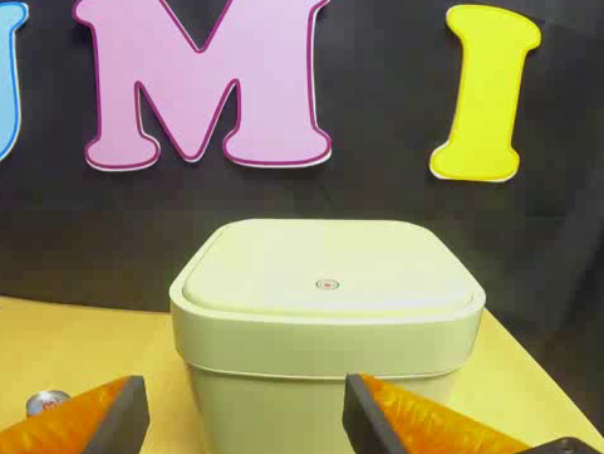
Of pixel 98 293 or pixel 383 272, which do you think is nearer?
pixel 383 272

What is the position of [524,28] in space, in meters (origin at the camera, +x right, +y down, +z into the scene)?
(0.340, -0.318, 0.460)

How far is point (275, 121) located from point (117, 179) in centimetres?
24.9

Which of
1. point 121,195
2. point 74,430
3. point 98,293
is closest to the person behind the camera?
point 74,430

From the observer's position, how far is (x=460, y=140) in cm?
54.4

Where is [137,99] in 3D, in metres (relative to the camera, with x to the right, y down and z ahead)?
(-0.216, -0.193, 0.485)

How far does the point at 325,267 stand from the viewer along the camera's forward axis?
0.888ft

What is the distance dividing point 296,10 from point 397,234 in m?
0.340

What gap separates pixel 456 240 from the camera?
0.631m

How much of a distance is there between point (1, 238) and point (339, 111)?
62.6 cm

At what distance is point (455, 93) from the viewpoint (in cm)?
51.1

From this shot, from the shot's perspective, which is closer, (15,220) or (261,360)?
(261,360)

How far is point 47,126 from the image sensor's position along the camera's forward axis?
1.602ft

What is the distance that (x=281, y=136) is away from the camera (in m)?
0.524

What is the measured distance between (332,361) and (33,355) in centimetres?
57.9

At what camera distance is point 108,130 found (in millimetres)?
501

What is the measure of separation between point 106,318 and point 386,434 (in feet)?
2.308

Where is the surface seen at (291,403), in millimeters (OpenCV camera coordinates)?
(-3, 120, 224)

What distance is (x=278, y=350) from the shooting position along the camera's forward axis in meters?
0.209

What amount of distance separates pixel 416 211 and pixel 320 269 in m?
0.375

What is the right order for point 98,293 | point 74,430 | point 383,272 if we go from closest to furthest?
point 74,430 < point 383,272 < point 98,293

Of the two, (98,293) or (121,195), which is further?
(98,293)

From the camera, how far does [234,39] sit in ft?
1.501
